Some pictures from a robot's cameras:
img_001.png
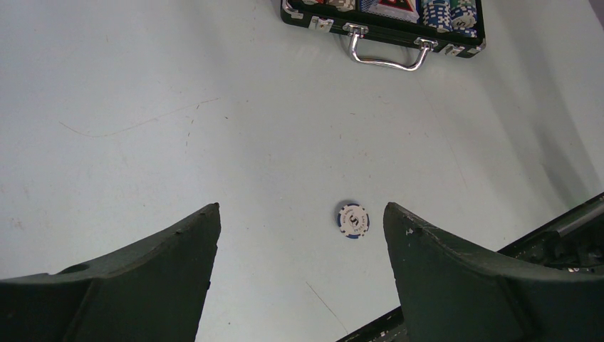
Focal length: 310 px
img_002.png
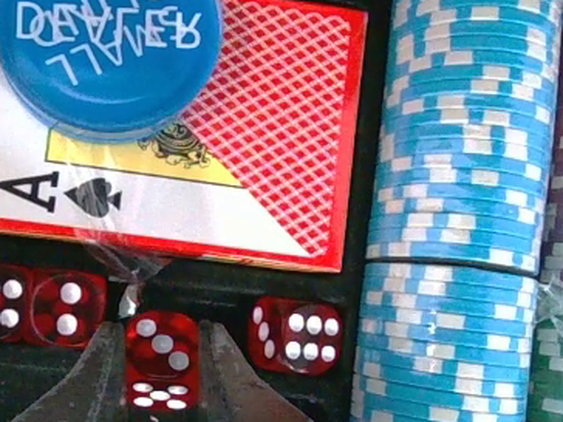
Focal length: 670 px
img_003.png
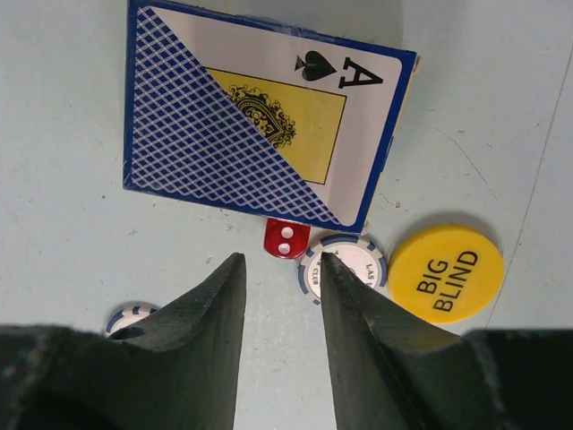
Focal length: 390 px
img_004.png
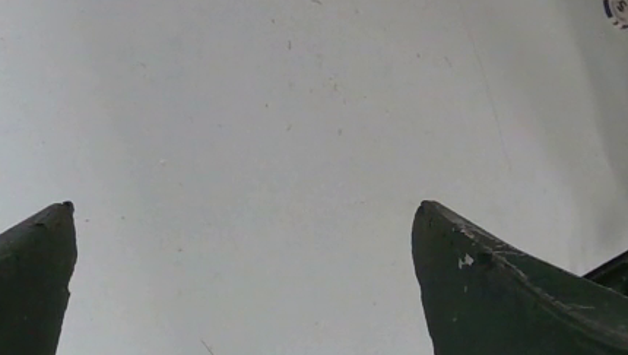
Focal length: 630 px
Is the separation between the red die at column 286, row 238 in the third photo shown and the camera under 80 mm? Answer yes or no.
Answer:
No
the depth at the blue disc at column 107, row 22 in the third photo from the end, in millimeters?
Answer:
145
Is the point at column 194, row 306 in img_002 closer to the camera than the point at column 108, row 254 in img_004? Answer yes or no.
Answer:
Yes
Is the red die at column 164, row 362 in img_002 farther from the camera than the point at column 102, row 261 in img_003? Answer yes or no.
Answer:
No
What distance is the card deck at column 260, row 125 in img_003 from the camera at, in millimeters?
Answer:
130
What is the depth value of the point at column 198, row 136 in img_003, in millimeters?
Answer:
132
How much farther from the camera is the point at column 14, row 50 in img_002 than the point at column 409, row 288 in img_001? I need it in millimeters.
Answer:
24
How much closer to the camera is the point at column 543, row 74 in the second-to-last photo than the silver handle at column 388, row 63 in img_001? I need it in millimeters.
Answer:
284
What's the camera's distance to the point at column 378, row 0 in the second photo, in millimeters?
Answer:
176
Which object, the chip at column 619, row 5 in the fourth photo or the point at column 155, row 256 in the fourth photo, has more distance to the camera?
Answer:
chip at column 619, row 5 in the fourth photo
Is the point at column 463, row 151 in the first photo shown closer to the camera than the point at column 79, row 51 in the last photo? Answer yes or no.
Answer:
No
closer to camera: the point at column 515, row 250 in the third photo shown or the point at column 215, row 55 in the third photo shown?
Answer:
point at column 215, row 55 in the third photo shown
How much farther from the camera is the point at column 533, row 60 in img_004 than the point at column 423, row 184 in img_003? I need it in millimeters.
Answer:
341
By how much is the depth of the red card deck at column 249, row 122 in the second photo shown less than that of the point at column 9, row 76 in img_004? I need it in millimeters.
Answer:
137
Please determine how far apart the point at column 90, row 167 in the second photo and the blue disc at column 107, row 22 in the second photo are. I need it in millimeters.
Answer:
32
